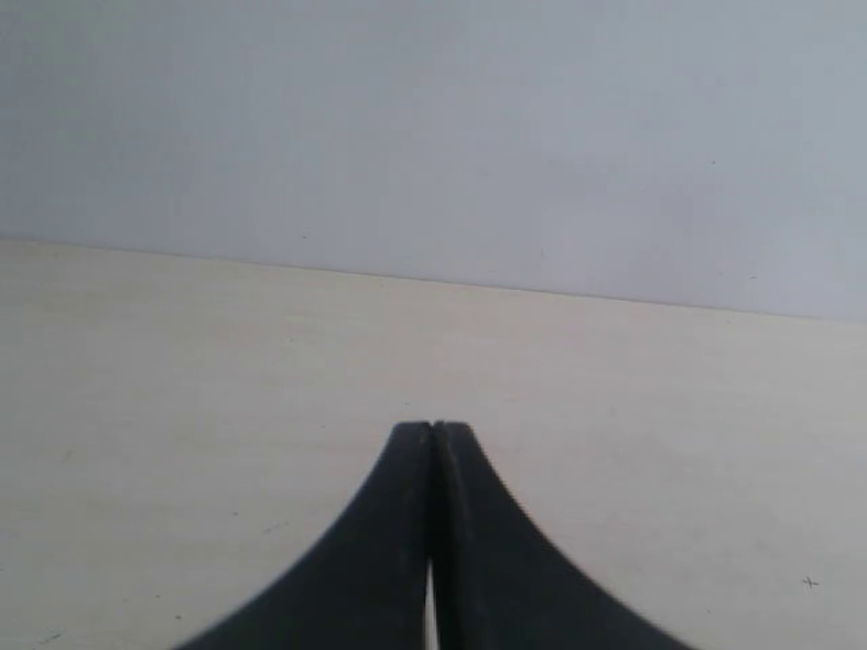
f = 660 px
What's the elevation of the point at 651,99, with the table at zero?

22.0 centimetres

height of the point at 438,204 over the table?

9.0 centimetres

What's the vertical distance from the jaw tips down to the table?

21.1 centimetres

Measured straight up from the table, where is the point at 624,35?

27.1 centimetres

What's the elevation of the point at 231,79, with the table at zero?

18.4 centimetres

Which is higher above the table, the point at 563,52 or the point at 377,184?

the point at 563,52

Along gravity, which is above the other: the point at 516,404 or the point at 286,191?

the point at 286,191

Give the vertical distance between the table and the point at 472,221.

7.6 centimetres

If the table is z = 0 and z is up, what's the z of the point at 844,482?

0.0 centimetres

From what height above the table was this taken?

28.9 centimetres

